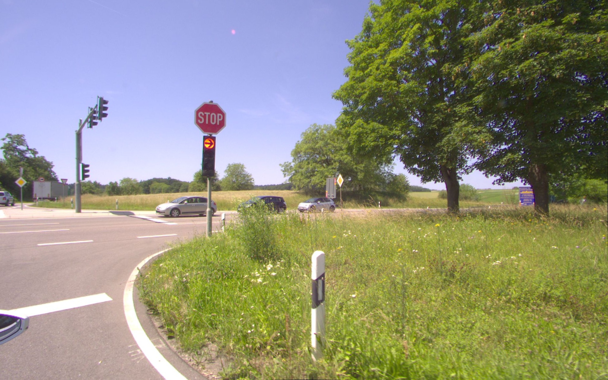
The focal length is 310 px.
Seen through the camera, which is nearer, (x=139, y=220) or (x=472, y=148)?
(x=472, y=148)

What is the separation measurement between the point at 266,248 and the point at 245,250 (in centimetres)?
123

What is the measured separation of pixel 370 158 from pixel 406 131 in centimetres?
395

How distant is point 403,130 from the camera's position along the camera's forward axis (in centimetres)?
1332

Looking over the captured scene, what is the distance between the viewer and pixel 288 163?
53586 millimetres

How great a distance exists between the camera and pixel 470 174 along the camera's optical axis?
12215mm

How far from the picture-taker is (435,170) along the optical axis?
50.6ft

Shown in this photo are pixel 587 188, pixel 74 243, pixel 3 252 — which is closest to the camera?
pixel 3 252

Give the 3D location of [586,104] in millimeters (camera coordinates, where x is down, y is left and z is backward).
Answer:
(-2683, -8686, -9559)

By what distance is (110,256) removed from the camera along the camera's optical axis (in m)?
8.23

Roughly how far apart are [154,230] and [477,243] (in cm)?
1298

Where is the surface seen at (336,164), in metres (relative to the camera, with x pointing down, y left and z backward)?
(-5.02, -5.39, -51.96)

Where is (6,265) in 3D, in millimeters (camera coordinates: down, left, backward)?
(1493, 6613, -6904)

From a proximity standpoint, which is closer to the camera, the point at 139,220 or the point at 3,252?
the point at 3,252

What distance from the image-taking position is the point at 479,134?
11.7m

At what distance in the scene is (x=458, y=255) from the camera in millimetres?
5662

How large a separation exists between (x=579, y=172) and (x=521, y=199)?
43910 mm

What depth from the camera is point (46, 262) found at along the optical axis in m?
7.28

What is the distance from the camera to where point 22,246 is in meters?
9.50

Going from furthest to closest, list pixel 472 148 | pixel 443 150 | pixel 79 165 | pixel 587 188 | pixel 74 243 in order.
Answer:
1. pixel 587 188
2. pixel 79 165
3. pixel 443 150
4. pixel 472 148
5. pixel 74 243

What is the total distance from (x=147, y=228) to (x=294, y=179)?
127 ft

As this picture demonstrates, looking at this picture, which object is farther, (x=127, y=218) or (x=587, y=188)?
(x=587, y=188)

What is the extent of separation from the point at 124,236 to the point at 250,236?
836cm
